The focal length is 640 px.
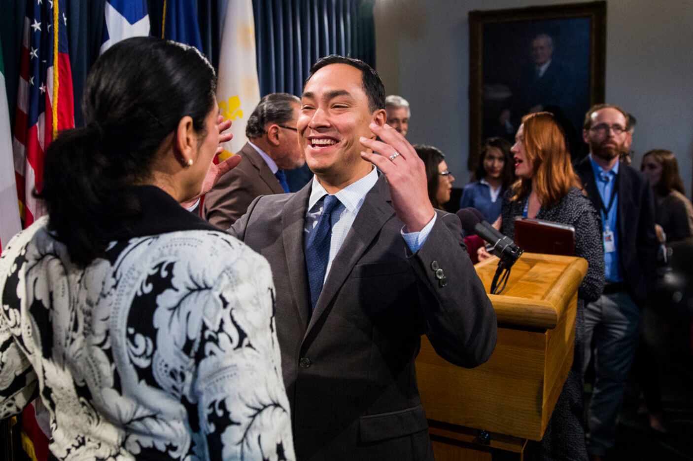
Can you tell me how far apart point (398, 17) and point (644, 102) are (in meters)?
2.85

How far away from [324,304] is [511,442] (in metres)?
0.70

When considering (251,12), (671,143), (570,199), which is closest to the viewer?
(570,199)

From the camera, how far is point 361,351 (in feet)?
5.16

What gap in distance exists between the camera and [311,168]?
5.96ft

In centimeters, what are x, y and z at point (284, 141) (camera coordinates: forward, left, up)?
(402, 39, 56)

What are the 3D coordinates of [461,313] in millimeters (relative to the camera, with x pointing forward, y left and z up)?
(1443, -260, -189)

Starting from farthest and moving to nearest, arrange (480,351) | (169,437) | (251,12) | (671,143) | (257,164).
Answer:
(671,143)
(251,12)
(257,164)
(480,351)
(169,437)

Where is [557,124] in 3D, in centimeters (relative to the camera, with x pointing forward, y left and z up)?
(336, -112, 56)

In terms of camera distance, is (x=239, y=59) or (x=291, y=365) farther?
(x=239, y=59)

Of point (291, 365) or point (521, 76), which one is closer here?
point (291, 365)

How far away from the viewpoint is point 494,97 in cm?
707

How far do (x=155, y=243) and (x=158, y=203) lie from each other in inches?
2.9

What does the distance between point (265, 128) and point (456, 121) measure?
3.75m

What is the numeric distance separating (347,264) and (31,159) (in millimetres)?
2091

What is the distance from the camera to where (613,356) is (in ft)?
12.3

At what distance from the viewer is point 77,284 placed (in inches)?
38.8

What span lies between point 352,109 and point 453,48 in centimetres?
574

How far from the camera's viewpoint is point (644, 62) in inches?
257

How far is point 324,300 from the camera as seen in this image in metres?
1.57

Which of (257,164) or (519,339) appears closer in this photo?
(519,339)

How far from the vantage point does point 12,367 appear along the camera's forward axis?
1132 mm

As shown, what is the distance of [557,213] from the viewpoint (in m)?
3.12
